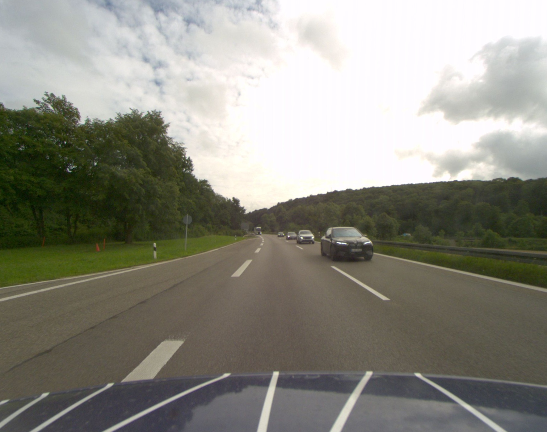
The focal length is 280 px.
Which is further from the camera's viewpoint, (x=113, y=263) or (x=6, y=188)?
(x=6, y=188)

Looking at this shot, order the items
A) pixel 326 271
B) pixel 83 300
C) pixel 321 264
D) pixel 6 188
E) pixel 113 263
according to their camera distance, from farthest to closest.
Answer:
pixel 6 188 > pixel 113 263 > pixel 321 264 > pixel 326 271 > pixel 83 300

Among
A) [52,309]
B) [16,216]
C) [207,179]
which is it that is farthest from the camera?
[207,179]

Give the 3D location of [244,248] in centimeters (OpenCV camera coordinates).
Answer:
(-287, 330, 2745)

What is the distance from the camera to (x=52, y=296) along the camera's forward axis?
300 inches

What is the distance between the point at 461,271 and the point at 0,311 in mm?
13303

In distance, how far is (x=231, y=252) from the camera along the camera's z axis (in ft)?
73.8

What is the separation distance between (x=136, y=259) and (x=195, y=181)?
1296 inches

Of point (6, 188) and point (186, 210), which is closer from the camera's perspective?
point (6, 188)

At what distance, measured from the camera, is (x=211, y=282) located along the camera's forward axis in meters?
9.35

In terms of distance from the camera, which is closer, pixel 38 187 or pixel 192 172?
pixel 38 187

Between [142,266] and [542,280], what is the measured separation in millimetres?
15331

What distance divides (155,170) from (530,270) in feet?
105

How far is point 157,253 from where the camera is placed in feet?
65.6

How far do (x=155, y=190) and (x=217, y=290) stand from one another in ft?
74.4

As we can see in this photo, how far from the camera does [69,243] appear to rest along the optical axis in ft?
101

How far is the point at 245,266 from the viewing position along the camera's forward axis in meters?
13.3

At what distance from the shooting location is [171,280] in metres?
9.79

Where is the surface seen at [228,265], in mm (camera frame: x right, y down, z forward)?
(-2258, 2525, 13855)

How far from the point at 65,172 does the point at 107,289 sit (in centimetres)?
2494

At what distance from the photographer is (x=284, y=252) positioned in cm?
2116

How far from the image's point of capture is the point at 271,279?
9389 mm

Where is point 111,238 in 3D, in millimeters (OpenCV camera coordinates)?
(-21228, 2997, 36422)
